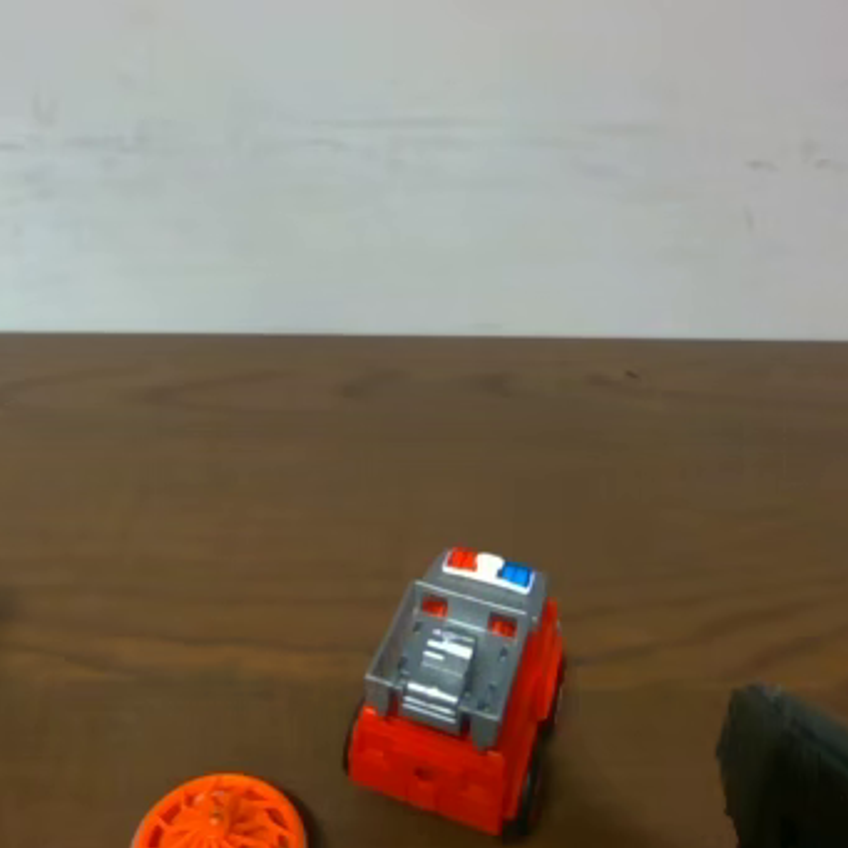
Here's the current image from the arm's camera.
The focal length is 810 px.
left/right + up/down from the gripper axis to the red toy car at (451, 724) Right 0.032 m, then down 0.096 m.
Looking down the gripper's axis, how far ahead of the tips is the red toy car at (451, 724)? About 0.103 m.
